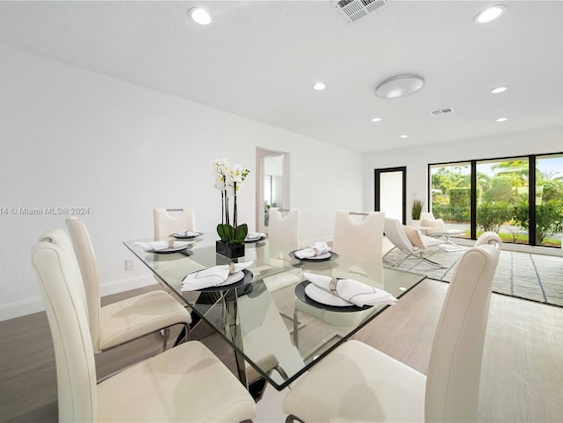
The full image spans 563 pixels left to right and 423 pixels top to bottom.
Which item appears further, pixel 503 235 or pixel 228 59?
pixel 503 235

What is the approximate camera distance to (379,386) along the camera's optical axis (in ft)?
2.60

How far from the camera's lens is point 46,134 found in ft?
7.57

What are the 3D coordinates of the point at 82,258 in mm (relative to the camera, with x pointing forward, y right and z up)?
(1177, -1004, -238)

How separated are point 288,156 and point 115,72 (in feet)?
10.2

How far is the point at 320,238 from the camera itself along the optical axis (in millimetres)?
5735

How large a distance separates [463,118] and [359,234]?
369 cm

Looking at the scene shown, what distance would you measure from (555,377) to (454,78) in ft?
9.47

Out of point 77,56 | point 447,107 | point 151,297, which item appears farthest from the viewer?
point 447,107

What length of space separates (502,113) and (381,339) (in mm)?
4317

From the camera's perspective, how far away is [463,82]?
285cm

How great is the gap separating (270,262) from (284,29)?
1882 mm

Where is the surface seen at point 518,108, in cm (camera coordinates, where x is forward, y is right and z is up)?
(367, 366, 158)

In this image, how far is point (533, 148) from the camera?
4891 millimetres

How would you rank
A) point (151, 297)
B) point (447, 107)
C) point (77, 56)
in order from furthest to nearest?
point (447, 107), point (77, 56), point (151, 297)

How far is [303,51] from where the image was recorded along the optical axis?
2.22 metres

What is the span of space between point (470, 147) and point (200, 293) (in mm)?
6808

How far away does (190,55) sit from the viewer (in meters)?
2.29

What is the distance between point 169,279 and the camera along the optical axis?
127 cm

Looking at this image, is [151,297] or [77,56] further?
[77,56]

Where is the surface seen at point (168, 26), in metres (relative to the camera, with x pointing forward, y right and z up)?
(1.91, -0.92, 1.51)

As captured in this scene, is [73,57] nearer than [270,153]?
Yes

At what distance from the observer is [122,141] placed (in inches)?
109
